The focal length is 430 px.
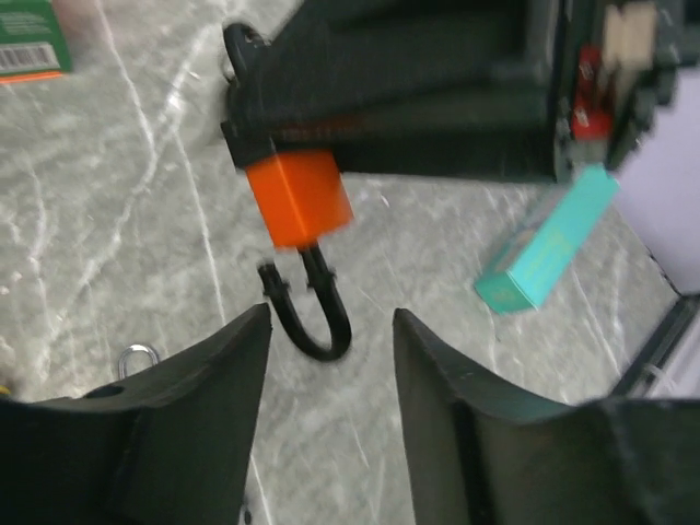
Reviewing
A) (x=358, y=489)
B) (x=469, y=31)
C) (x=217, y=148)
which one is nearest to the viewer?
(x=469, y=31)

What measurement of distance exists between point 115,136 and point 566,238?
0.377m

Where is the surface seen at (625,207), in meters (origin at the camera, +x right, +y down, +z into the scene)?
(0.349, -0.073, 0.535)

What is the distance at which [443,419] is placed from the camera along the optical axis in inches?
2.69

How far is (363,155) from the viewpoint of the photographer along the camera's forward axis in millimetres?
150

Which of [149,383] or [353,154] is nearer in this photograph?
[149,383]

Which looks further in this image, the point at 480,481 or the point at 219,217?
the point at 219,217

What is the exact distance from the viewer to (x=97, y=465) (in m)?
0.054

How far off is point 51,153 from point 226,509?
292mm

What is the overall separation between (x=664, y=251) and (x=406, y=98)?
0.589m

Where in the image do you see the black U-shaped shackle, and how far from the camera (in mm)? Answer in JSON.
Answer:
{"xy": [334, 339], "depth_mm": 141}

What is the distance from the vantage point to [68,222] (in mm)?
284

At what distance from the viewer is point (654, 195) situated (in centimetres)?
50.4

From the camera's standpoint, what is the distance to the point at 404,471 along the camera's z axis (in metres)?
0.325

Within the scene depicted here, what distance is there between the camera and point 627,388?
0.433m

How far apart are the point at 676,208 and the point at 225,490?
0.582 m

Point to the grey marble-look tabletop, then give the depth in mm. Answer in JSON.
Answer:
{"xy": [131, 219], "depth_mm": 299}

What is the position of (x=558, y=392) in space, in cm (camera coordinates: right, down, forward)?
(19.6, 11.8, 39.7)

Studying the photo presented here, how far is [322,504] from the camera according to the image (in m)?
0.298
